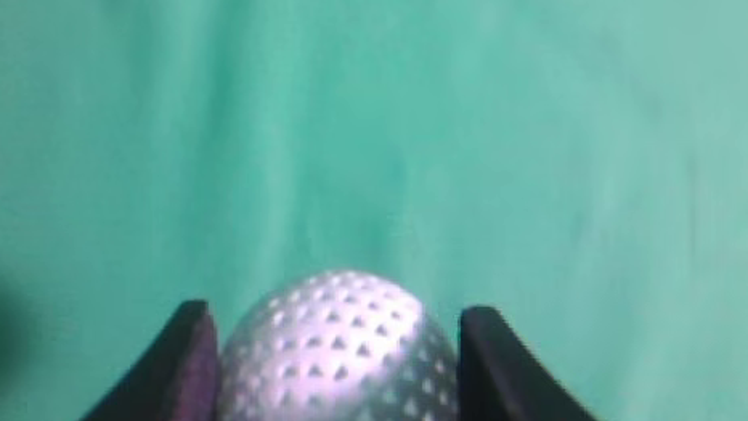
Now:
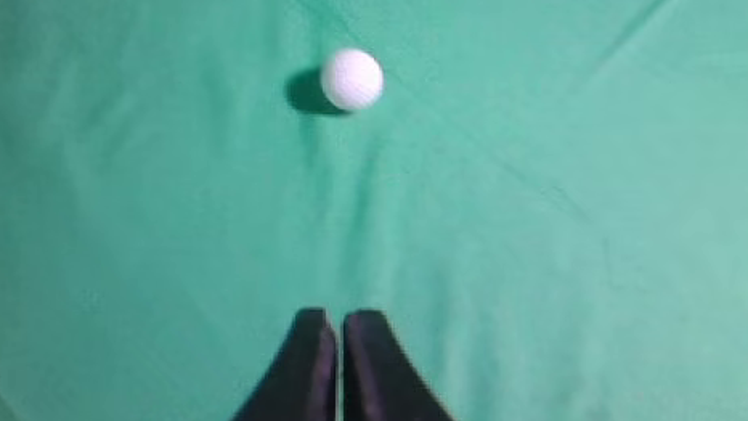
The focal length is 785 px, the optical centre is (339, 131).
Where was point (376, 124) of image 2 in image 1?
out of view
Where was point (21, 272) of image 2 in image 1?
out of view
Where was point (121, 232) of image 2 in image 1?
out of view
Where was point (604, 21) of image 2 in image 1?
out of view
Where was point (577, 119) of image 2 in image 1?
out of view
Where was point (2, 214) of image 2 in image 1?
out of view
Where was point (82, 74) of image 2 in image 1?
out of view
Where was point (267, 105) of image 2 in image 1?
out of view
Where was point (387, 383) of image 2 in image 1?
on the gripper
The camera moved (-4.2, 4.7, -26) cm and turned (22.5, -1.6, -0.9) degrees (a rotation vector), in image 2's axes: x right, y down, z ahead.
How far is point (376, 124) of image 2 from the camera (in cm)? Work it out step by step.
In image 1: out of view, so can't triangulate
Depth by eye ~ 54.0 cm
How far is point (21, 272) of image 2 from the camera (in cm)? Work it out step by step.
In image 1: out of view, so can't triangulate
Depth by eye ~ 49.2 cm
